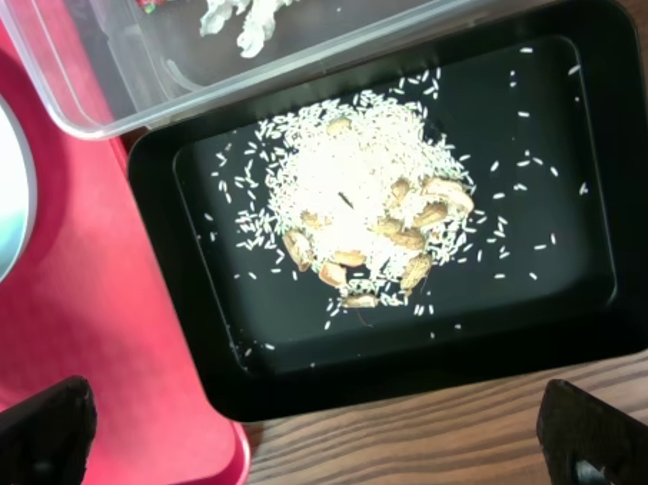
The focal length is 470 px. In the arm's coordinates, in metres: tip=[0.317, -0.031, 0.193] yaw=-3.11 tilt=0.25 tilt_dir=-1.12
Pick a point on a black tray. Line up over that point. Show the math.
Black tray: pixel (635, 189)
Going straight down, the gripper lands at: (350, 225)
Gap right in the picture ≈ 0.150 m
Gap up in the picture ≈ 0.027 m
Picture right, in the arm's axes = (cos(yaw), sin(yaw)) = (cos(-3.11), sin(-3.11)) = (-1.000, -0.032)
Picture up, in the arm's axes = (-sin(yaw), cos(yaw)) = (0.032, -1.000)
Move = gap right × picture right + gap up × picture up = 0.150 × (-1.000, -0.032) + 0.027 × (0.032, -1.000) = (-0.149, -0.032) m
New position = tip + move = (0.317, -0.031) + (-0.149, -0.032) = (0.168, -0.063) m
Distance to move = √((-0.149)² + (-0.032)²) = 0.152 m
Lined up already (within 0.02 m)? 0.152 ≥ 0.02, so no
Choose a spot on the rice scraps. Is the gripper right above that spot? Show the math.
Rice scraps: pixel (349, 205)
Going straight down, the gripper lands at: (350, 225)
Gap right in the picture ≈ -0.001 m
Gap up in the picture ≈ 0.012 m
Picture right, in the arm's axes = (cos(yaw), sin(yaw)) = (cos(-3.11), sin(-3.11)) = (-1.000, -0.032)
Picture up, in the arm's axes = (-sin(yaw), cos(yaw)) = (0.032, -1.000)
Move = gap right × picture right + gap up × picture up = -0.001 × (-1.000, -0.032) + 0.012 × (0.032, -1.000) = (0.001, -0.012) m
New position = tip + move = (0.317, -0.031) + (0.001, -0.012) = (0.318, -0.043) m
Distance to move = √(0.001² + (-0.012)²) = 0.012 m
Lined up (within 0.02 m)? 0.012 < 0.02, so yes
